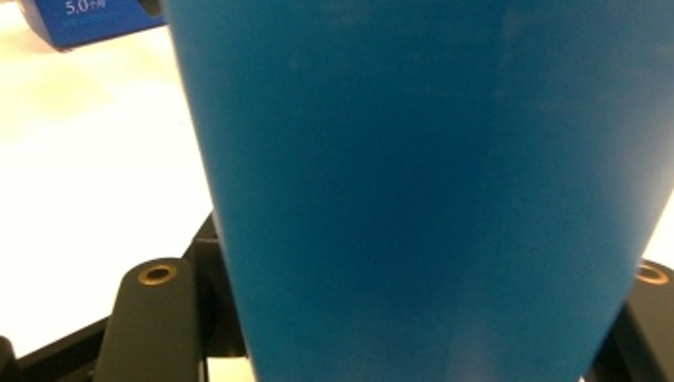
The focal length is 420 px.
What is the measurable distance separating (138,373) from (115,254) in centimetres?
13.2

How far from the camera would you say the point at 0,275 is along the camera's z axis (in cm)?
16.4

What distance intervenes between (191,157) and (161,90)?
9.4cm

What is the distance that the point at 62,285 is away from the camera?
0.160m

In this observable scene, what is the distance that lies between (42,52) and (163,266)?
1.259ft

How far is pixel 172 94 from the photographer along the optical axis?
0.282 m

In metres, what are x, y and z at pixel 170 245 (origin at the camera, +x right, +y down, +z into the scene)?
(-0.069, 0.023, 0.174)

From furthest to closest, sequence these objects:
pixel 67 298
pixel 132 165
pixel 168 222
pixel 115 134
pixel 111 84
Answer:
pixel 111 84, pixel 115 134, pixel 132 165, pixel 168 222, pixel 67 298

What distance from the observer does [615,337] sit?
67 millimetres

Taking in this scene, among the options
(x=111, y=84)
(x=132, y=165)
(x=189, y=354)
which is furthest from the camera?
(x=111, y=84)

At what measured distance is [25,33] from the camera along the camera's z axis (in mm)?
402

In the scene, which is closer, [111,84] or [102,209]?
[102,209]

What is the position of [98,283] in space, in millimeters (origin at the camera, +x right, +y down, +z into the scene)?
(-91, 35, 160)

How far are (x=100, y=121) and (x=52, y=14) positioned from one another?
157mm

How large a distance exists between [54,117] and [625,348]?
0.308 meters

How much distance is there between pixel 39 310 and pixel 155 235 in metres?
0.047

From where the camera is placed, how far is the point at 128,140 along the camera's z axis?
237 millimetres

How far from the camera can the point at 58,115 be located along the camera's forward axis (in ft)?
0.869

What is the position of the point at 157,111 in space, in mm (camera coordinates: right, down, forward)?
(-115, -51, 263)

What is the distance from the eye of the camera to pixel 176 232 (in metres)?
0.180

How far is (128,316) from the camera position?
0.066m

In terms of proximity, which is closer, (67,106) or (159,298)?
(159,298)

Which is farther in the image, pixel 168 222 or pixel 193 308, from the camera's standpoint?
pixel 168 222
